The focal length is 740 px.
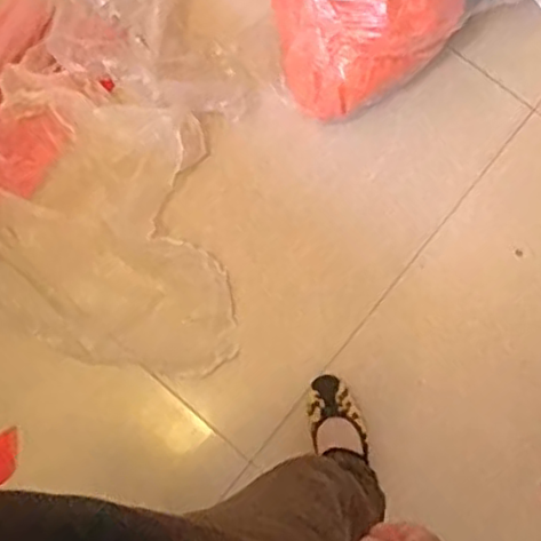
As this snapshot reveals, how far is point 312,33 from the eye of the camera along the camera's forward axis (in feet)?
3.892

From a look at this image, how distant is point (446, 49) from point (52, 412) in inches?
36.76

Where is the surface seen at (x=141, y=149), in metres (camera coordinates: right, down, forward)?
(-0.216, -0.206, 1.255)

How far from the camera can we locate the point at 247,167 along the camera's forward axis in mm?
1321

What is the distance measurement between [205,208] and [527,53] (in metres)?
0.663

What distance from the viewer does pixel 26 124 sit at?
129.8 cm

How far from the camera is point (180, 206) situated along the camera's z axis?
133.3 centimetres

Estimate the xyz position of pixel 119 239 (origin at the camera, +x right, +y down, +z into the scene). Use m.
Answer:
(-0.253, -0.055, 1.280)

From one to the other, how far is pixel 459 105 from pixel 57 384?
853 millimetres

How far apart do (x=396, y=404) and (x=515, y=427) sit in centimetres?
19.9

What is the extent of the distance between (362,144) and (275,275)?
28.4 centimetres

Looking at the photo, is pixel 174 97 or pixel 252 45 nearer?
pixel 174 97

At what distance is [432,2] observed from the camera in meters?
1.130

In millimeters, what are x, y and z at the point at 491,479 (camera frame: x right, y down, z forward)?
(366, 343, 1239)

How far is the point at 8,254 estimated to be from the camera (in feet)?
4.399

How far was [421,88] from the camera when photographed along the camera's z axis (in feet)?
4.352

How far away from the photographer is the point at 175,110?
1.232 metres

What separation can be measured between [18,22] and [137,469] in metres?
0.787

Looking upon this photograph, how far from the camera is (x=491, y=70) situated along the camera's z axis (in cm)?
131.4
